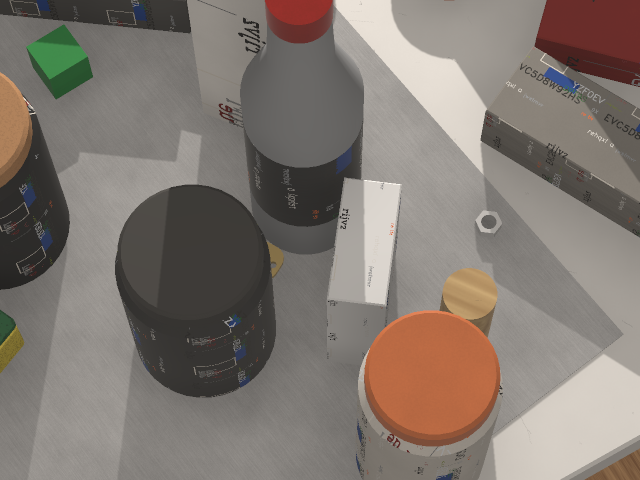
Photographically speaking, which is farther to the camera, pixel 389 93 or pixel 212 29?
pixel 389 93

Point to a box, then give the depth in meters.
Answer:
[361, 268], 0.884 meters

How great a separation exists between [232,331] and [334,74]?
0.441 ft

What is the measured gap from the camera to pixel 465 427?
81.2cm

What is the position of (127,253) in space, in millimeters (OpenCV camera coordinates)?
(-91, 6, 861)

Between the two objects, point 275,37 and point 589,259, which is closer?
point 275,37

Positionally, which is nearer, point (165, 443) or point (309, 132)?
point (309, 132)

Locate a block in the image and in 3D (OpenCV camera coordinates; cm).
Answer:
(60, 61), at (-14.4, -9.9, 100.8)

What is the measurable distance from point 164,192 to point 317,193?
0.279 feet

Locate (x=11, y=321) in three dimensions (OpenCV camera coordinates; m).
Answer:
(-0.160, 0.042, 0.940)

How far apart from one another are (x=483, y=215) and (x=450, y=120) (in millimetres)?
64

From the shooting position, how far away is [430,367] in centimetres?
82.3

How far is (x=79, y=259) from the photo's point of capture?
39.00 inches

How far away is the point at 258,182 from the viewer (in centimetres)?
92.8

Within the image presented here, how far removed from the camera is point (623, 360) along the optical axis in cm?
96.8

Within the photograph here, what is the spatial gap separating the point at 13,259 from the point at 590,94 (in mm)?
322

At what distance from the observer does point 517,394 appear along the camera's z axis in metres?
0.960

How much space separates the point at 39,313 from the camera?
0.979 metres

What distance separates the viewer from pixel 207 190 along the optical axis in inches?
34.37
